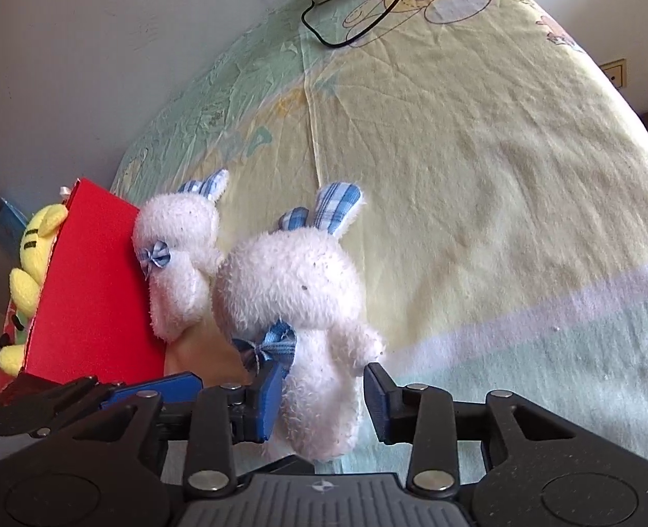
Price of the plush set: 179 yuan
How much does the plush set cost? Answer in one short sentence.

The plush set costs 179 yuan.

camera to the bedsheet at (x=503, y=172) distance pls

18.7 centimetres

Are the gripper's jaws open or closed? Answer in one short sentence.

The gripper's jaws are open.

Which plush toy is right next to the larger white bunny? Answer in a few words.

A smaller white bunny

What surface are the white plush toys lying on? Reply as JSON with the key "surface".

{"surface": "a bed covered with a pastel sheet"}

Is it more than 13 centimetres from the camera to the surface at (x=422, y=234)?

yes

